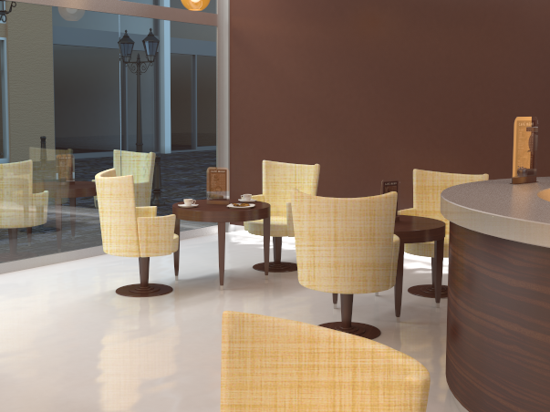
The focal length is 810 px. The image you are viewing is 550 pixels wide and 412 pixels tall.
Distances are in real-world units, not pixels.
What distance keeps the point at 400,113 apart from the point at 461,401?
15.4ft

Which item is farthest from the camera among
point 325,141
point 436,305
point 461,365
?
point 325,141

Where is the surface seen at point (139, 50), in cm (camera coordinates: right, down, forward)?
(-146, -167, 866)

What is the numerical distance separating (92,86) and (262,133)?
7.18ft

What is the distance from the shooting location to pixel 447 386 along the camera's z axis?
458cm

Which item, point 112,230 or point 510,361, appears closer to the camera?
point 510,361

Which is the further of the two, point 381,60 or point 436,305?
point 381,60

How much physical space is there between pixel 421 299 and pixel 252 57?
4.11 m

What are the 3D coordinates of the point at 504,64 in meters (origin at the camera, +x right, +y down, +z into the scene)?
(2.13, -1.31, 7.41)

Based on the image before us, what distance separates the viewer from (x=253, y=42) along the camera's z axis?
31.1 ft

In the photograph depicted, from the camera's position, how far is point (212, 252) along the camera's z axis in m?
8.62

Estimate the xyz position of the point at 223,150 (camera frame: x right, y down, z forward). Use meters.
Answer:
(-0.62, -0.68, 9.88)

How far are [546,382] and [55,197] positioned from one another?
5.65m

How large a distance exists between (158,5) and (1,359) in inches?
194

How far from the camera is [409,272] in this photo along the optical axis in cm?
768

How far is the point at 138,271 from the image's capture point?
7.68 metres

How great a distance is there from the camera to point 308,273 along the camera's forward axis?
17.8ft

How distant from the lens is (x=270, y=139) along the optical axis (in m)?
9.47

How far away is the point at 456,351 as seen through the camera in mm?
4134

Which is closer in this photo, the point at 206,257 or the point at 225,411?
the point at 225,411

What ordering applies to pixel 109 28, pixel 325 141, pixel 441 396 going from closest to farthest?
pixel 441 396, pixel 109 28, pixel 325 141

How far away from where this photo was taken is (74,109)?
8038 mm

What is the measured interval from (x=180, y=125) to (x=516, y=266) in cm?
622
